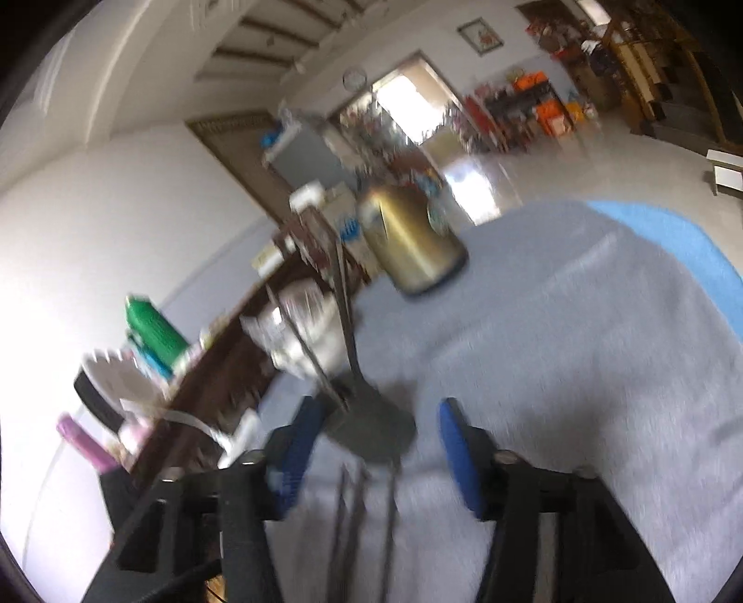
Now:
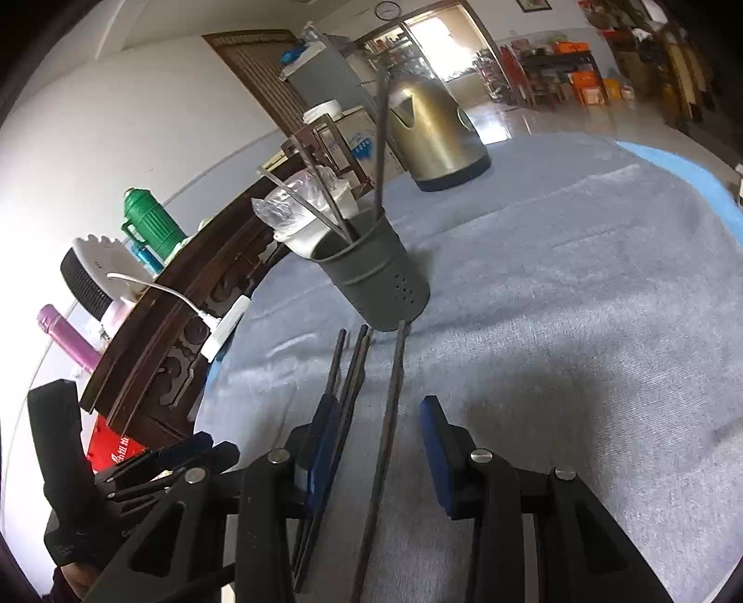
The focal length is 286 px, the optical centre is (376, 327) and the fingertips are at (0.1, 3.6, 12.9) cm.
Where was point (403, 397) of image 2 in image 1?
[399, 529]
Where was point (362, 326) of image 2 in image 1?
[359, 466]
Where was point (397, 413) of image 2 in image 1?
[394, 542]
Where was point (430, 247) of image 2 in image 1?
[415, 376]
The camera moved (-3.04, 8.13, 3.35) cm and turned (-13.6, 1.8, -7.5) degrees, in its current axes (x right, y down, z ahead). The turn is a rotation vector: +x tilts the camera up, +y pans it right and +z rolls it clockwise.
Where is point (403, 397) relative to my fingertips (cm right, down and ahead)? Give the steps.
In image 1: (399, 529)
Lens distortion: too large to triangulate
Estimated depth ≈ 22.5 cm
Right of the camera ≈ 2.2 cm
Down from the camera ≈ 5.7 cm
From the fingertips = (right, down, depth) − fingertips = (2.2, 5.7, 22.5) − (0.1, 3.6, 12.9) = (2.1, 2.1, 9.6) cm
If I closed now, would that point be between the fingertips? no
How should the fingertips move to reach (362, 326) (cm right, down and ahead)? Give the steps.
In image 1: (359, 466)
Lens distortion: too large to triangulate
Estimated depth ≈ 30.1 cm
Right of the camera = (x − centre x) × depth / focal length = (362 − 376) × 30.1 / 286 = -1.5 cm
Down from the camera = (y − centre y) × depth / focal length = (326 − 327) × 30.1 / 286 = -0.1 cm
From the fingertips = (right, down, depth) − fingertips = (-1.5, -0.1, 30.1) − (0.1, 3.6, 12.9) = (-1.6, -3.7, 17.2) cm
If I closed now, would that point be between the fingertips? no
